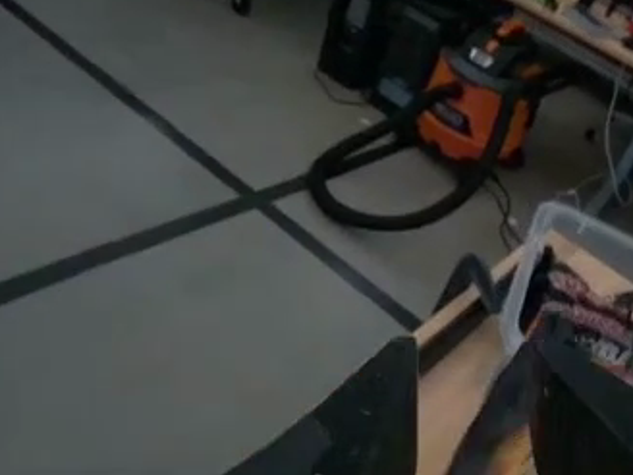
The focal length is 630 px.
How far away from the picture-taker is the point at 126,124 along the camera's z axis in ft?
7.877

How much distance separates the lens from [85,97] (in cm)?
248.4

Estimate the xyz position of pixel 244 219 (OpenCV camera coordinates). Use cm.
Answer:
(-22.7, -5.8, 212.7)

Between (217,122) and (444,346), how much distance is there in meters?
2.086

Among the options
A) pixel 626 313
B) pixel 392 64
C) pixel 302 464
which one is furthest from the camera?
pixel 392 64

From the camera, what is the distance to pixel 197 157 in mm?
2357

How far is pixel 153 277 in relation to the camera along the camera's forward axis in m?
1.829

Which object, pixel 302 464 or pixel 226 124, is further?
pixel 226 124

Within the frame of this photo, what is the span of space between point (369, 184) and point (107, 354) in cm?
122.2

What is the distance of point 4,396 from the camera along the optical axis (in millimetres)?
1448

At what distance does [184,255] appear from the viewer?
192.8 cm

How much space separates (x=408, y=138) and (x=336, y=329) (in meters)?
1.262

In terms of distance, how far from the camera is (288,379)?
164.8 cm

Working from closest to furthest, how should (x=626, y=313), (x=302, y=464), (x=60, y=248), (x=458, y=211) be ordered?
(x=302, y=464) < (x=626, y=313) < (x=60, y=248) < (x=458, y=211)

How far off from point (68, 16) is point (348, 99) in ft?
4.094

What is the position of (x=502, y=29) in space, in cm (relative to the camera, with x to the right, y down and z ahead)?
(79.1, -88.3, 259.3)

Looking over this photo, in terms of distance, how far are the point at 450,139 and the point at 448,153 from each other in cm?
6.8

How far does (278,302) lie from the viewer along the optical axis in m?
1.861

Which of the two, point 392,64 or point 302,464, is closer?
point 302,464

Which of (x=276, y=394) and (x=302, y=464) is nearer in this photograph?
(x=302, y=464)

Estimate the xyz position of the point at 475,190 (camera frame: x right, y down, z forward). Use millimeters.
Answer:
(624, -186, 2391)

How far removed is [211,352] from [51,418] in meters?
0.388

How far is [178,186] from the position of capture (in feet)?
7.213
